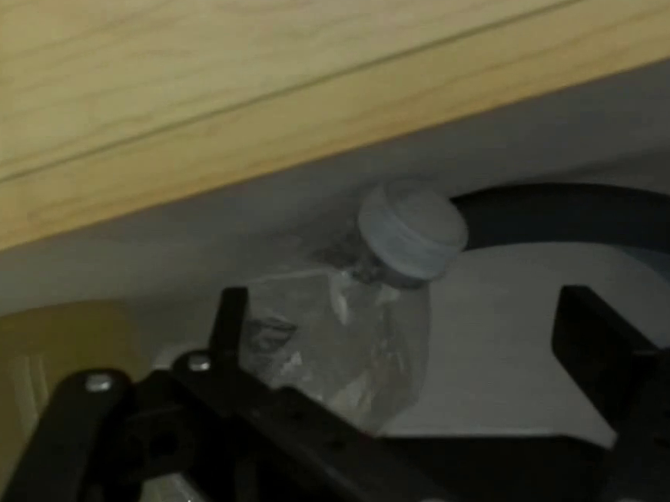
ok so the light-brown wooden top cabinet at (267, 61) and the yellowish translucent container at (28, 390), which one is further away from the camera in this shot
The yellowish translucent container
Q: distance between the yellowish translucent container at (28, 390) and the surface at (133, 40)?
16.3 cm
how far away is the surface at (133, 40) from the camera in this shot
12.4 cm
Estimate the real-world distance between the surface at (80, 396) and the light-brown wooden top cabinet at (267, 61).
7.7 cm
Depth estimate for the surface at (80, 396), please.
9.9 cm
